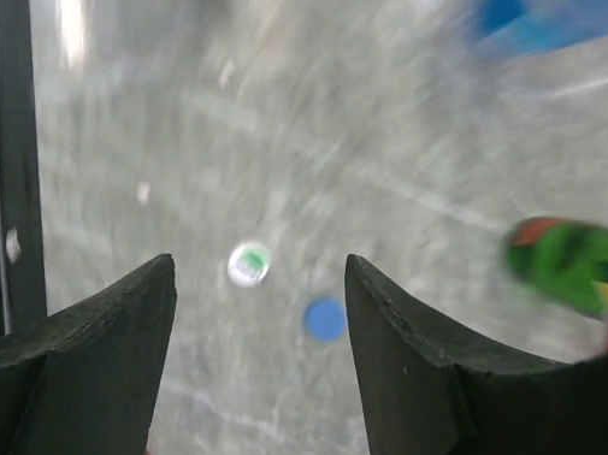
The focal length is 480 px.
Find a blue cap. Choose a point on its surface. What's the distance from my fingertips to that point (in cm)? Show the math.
Where the fingertips would meet: pixel (258, 266), depth ≈ 14.9 cm
Blue cap: pixel (323, 318), depth ≈ 38.3 cm
Ahead = object depth - fingertip depth = 38.3 - 14.9 = 23.4 cm
Right of the fingertips ≈ 4.4 cm
Down from the fingertips ≈ 7.1 cm
Total distance = √(ahead² + right² + down²) = √(23.4² + 4.4² + 7.1²) = 24.8 cm
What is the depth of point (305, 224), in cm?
37.5
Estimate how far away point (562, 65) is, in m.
0.39
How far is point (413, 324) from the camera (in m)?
0.09
